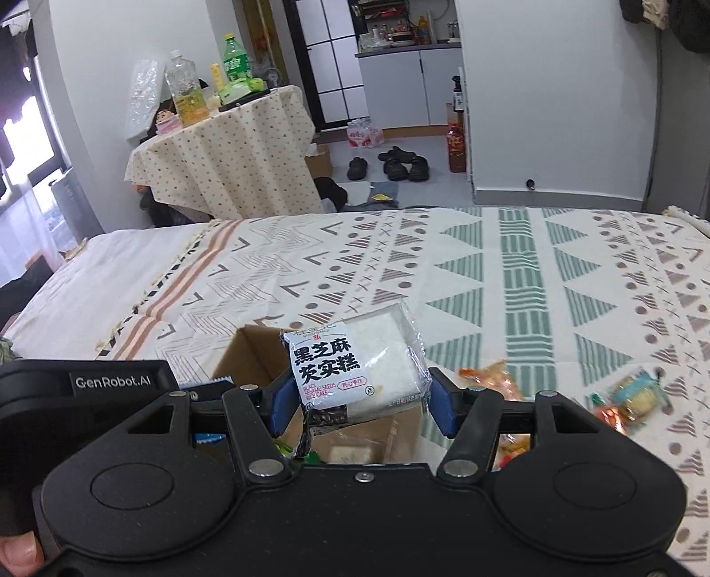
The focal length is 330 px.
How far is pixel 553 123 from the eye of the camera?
1.134 m

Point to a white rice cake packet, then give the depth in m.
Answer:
[356,369], 0.118 m

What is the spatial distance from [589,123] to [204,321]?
156.6 centimetres

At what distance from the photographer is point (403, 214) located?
0.576 metres

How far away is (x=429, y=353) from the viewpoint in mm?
337

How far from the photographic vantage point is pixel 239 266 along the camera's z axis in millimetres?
566

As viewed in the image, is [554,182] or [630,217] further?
[554,182]

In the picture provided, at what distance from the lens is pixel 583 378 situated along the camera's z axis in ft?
0.880

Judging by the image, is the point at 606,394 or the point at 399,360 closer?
the point at 399,360

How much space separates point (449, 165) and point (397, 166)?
11.64 inches

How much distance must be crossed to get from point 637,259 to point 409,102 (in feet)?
7.730

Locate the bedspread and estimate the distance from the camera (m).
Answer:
(533, 274), 0.399 m

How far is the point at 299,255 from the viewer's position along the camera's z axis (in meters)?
0.559

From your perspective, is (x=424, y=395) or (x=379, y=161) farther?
(x=379, y=161)

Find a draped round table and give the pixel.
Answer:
[221, 151]

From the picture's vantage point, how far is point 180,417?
71mm

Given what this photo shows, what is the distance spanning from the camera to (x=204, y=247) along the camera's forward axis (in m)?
0.648

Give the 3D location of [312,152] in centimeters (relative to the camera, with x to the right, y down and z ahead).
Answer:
(-32.6, -88.1, 195.0)

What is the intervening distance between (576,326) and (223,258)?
59.8cm

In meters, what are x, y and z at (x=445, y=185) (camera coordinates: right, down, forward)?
(0.428, -0.556, 1.642)
